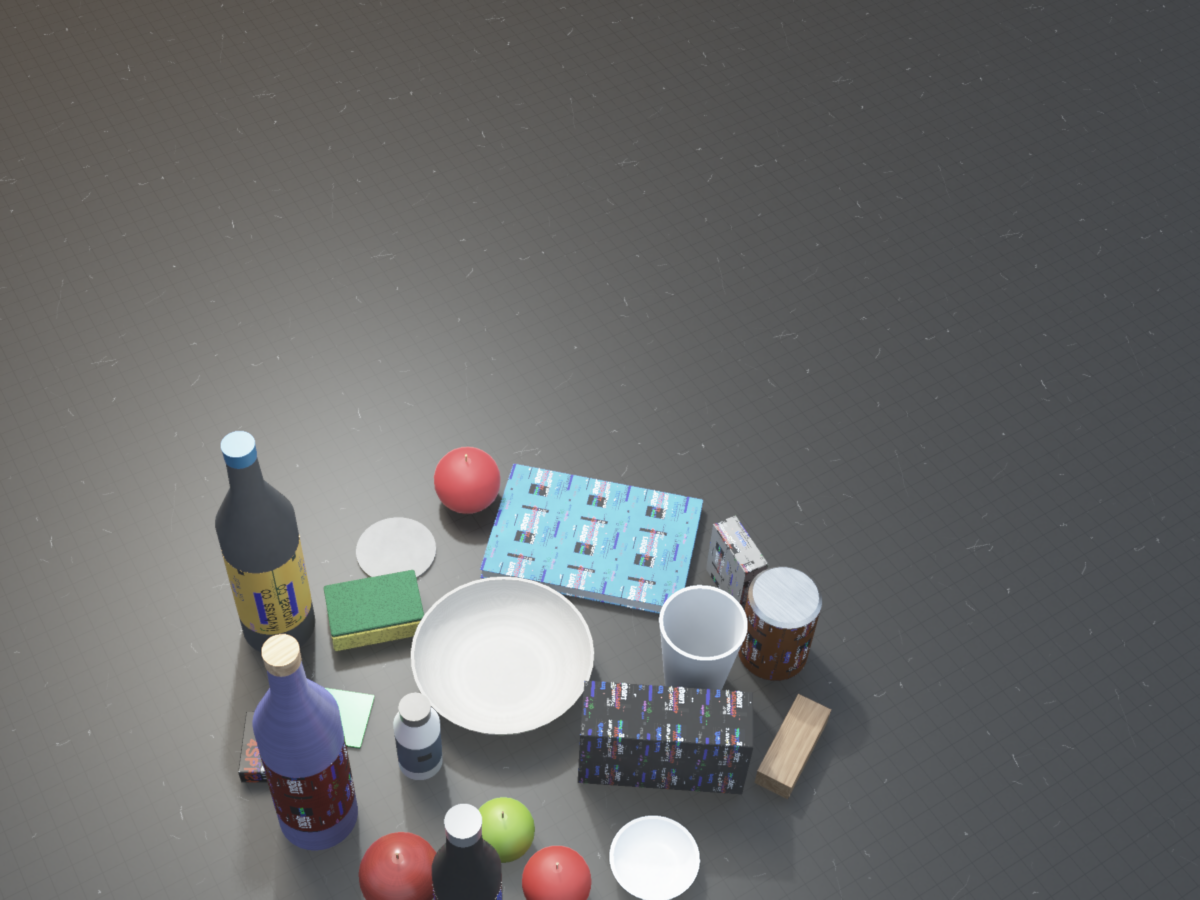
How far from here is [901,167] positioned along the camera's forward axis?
83.68 inches

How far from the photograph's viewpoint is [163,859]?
1.460 m

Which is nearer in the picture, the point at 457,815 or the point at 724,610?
the point at 457,815

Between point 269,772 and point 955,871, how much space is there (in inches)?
25.80

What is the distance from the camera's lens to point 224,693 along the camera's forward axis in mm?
1574

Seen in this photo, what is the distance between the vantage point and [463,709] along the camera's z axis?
156.2 cm

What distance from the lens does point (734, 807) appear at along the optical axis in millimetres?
1516

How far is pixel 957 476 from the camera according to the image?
1.788 metres

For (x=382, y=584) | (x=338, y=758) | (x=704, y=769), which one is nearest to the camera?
(x=338, y=758)

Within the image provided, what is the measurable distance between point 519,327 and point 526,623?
43.7 cm

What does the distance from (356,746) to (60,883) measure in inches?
11.77

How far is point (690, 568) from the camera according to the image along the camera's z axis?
5.553 ft

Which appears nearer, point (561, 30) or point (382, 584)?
point (382, 584)

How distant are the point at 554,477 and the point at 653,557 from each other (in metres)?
0.153

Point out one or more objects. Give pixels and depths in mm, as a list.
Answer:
- cup (700, 634): 1590 mm
- sponge (373, 609): 1604 mm

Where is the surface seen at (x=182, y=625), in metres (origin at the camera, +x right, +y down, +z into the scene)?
(-0.438, 0.184, 1.622)

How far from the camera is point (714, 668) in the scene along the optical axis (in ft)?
4.945

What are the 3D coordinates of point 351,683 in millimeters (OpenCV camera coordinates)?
(-255, 240, 1587)
